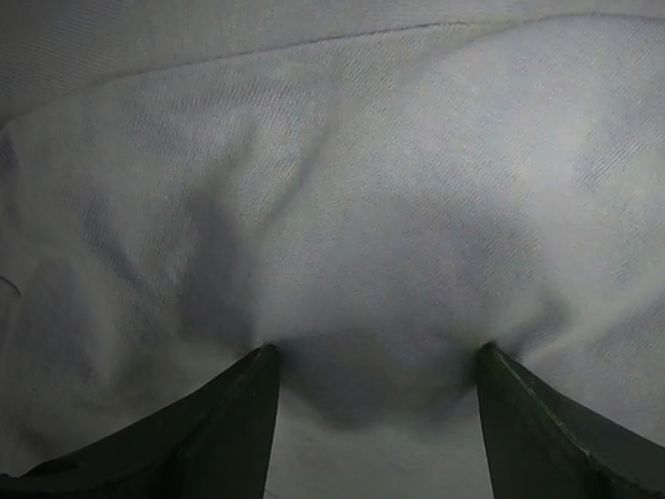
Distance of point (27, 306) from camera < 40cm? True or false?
true
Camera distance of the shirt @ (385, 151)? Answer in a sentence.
The depth is 12.4cm.
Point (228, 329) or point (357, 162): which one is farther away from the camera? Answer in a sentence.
I'd go with point (228, 329).
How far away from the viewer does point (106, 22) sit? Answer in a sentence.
It's roughly 12.0cm from the lens.
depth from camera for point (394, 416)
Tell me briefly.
About 15.1cm from the camera.
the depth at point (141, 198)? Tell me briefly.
About 13.0cm from the camera.
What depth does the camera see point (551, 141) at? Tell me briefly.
Approximately 11.7cm.
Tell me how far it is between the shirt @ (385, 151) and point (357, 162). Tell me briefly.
Close to 0.6cm.
